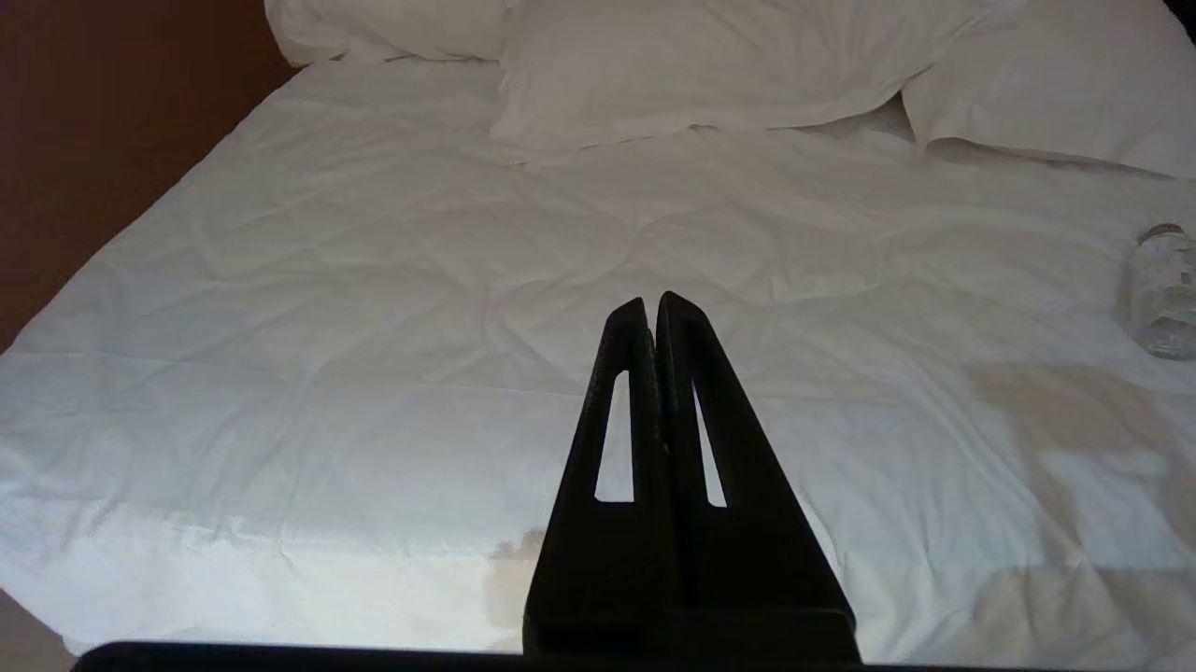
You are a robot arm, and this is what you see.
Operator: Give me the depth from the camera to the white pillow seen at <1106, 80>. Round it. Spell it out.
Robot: seventy-nine centimetres
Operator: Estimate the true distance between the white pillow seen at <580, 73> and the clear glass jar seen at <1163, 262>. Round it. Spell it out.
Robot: seventy-four centimetres
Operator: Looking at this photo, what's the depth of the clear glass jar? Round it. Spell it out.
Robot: sixty-one centimetres
